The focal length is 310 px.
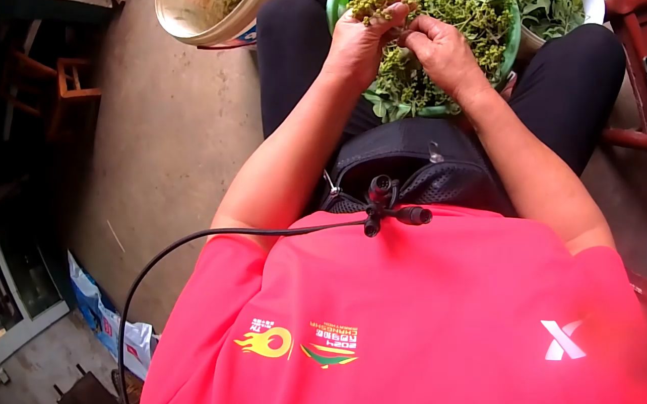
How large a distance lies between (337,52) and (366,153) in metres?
0.127

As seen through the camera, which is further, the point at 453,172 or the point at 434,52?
the point at 434,52

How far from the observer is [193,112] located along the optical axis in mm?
951

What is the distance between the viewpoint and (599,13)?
0.345 m

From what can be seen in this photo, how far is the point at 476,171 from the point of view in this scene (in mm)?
265

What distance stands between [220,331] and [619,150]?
3.393 feet

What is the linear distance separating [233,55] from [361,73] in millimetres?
683

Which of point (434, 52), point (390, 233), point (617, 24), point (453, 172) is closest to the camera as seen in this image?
point (390, 233)

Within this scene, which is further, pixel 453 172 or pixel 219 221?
pixel 219 221

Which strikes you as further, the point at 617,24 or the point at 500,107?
the point at 617,24

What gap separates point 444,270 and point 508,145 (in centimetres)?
17.3

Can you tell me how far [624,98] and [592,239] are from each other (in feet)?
2.466

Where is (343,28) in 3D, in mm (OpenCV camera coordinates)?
(17, -203, 323)

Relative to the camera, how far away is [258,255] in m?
0.282

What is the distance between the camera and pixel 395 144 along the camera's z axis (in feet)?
1.002

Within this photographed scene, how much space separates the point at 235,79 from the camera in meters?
0.878

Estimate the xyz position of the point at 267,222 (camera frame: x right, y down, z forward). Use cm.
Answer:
(-5.9, 2.2, 32.4)

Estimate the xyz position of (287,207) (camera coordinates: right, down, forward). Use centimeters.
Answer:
(-3.9, 0.6, 32.8)

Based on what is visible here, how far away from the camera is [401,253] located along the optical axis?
219 mm

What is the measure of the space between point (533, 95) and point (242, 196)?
39.5 centimetres

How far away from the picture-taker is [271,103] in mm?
429

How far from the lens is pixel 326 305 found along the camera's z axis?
0.190 metres

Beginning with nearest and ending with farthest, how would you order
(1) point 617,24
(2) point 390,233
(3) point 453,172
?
(2) point 390,233 < (3) point 453,172 < (1) point 617,24
